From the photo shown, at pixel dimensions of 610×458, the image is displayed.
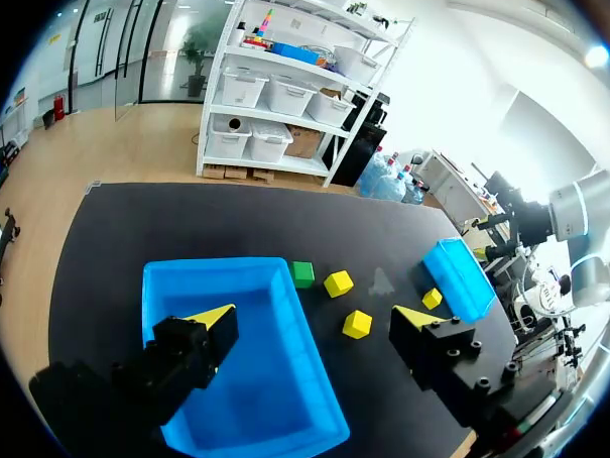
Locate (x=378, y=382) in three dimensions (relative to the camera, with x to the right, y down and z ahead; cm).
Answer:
(10.9, 23.3, 24.5)

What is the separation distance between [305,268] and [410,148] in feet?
9.639

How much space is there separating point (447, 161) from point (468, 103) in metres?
1.185

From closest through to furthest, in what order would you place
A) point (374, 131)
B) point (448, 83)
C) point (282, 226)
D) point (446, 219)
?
point (282, 226) < point (446, 219) < point (374, 131) < point (448, 83)

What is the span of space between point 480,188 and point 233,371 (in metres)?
3.024

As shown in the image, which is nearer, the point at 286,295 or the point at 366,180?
the point at 286,295

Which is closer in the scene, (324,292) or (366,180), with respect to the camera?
(324,292)

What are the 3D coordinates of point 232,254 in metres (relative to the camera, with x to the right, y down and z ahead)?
(-0.112, 0.039, 0.313)

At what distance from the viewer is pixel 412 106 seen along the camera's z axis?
2104mm

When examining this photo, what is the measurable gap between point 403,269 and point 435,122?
2.915m

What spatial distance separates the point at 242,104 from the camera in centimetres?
114.8

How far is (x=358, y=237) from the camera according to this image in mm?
451

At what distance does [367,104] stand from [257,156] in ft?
2.999

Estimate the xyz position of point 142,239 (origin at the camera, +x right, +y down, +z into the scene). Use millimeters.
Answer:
(-255, 16, 262)

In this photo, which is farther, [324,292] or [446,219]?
[446,219]

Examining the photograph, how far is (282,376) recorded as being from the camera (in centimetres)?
21.6

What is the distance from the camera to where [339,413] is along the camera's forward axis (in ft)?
0.495

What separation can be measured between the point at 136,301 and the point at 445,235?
0.870m

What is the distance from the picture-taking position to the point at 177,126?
5.738 ft

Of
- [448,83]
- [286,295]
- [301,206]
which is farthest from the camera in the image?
[448,83]

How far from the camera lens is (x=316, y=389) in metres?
0.183

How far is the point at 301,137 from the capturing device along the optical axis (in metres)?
1.584

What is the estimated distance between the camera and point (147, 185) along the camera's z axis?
0.327 m
